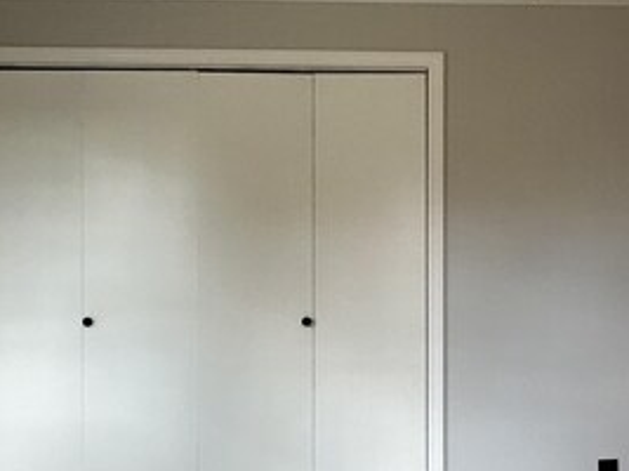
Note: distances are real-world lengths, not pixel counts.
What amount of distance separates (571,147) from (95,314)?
190cm

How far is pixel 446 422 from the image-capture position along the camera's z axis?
9.50 feet

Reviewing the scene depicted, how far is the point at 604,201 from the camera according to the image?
9.22 ft

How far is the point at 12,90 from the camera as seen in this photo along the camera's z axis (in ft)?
10.6

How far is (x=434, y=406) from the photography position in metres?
2.89

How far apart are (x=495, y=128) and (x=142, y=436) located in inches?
69.7

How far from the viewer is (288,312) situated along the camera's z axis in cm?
302

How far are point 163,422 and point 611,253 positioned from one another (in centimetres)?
181

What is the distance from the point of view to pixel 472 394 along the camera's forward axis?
2885 millimetres

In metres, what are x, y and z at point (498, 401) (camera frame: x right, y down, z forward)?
(0.70, 0.64, 2.87)

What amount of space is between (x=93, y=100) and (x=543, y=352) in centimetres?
195

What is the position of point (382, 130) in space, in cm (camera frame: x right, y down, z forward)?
(27, -40, 297)

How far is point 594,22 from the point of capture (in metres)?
2.83

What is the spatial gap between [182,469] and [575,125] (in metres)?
1.98

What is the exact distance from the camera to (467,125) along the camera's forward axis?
291 centimetres

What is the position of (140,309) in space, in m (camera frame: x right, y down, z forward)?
(-0.62, 0.28, 3.12)

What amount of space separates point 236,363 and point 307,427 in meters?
0.36

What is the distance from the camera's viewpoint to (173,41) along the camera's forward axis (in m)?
3.14
